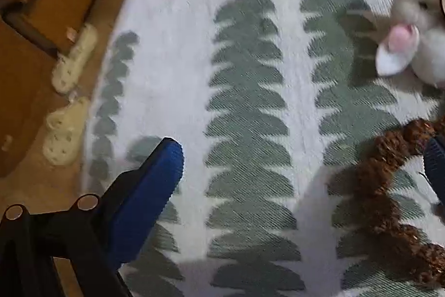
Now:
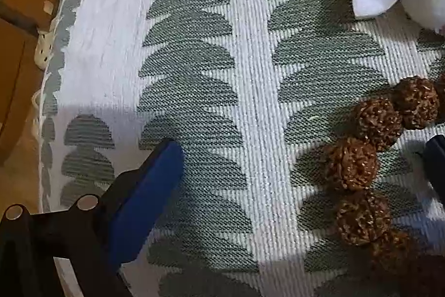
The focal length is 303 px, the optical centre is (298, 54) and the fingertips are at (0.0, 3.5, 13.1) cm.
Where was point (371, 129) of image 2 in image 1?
[387, 153]
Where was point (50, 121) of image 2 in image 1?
[105, 140]
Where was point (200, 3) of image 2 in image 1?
[258, 56]
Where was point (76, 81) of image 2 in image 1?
[139, 109]
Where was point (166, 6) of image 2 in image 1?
[228, 56]
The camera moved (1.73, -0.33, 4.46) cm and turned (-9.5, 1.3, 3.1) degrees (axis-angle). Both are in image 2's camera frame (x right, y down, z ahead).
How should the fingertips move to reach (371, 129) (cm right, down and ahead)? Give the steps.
Same point in image 1: (387, 153)
Lens distortion: too large to triangulate
Depth by eye ≈ 9.8 cm
Right of the camera ≈ 2.5 cm
Down from the camera ≈ 2.5 cm
Offset = (right, down, depth) − fingertips = (2.5, 2.5, 9.8) − (0.0, 3.5, 13.1) = (2.5, -1.0, -3.3) cm
If I closed now, would that point be between the fingertips? maybe
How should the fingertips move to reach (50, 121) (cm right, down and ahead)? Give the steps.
Same point in image 1: (105, 140)
Lens distortion: too large to triangulate
Depth by eye ≈ 13.7 cm
Right of the camera ≈ -15.3 cm
Down from the camera ≈ 4.2 cm
Offset = (right, down, depth) − fingertips = (-15.3, 4.2, 13.7) − (0.0, 3.5, 13.1) = (-15.3, 0.7, 0.6) cm
If I closed now, would that point be between the fingertips? no
